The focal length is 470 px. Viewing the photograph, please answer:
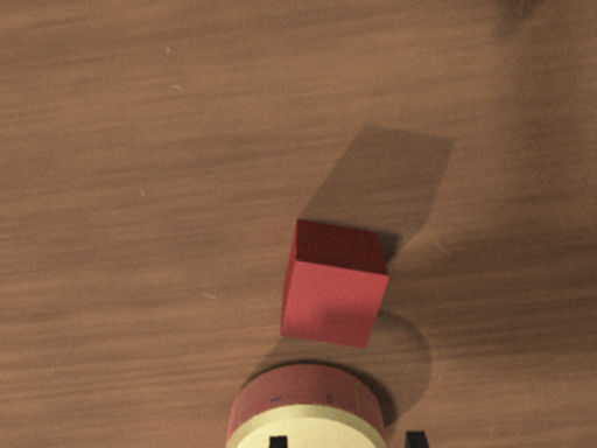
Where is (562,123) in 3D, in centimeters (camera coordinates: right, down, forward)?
(10.8, -4.1, 19.2)

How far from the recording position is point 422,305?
23.3cm

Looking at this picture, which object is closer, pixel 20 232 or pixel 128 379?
pixel 20 232

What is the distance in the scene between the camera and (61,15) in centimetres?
17.6

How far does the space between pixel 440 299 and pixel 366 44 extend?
0.13 m

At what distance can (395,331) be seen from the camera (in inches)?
9.49

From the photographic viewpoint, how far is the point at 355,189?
20.6 cm

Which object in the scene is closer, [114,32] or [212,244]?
[114,32]

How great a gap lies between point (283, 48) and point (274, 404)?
16.1 cm

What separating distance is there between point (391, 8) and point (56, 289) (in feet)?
0.65

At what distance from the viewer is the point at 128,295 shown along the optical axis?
23.3 cm

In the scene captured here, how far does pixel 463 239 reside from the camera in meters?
0.22

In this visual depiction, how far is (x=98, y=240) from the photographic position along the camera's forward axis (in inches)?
8.62

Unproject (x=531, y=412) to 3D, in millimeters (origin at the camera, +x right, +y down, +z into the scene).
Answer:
(132, 107, 266)

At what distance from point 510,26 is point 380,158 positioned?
6.8cm

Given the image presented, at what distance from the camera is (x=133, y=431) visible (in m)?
0.28

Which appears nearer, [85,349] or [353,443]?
[353,443]
